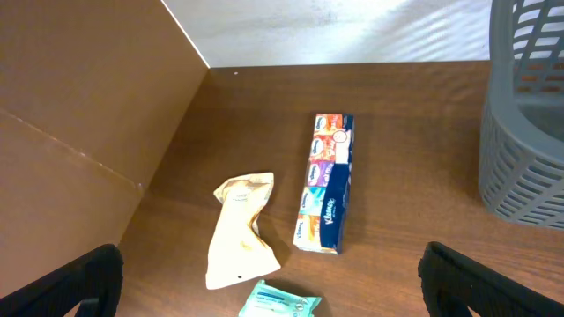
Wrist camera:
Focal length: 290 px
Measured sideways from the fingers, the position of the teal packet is 19 mm to the left.
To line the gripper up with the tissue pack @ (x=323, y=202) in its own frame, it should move 70 mm to the right and 211 mm down.
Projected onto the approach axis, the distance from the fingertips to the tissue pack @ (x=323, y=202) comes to 338 mm.
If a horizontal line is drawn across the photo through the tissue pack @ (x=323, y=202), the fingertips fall below it.
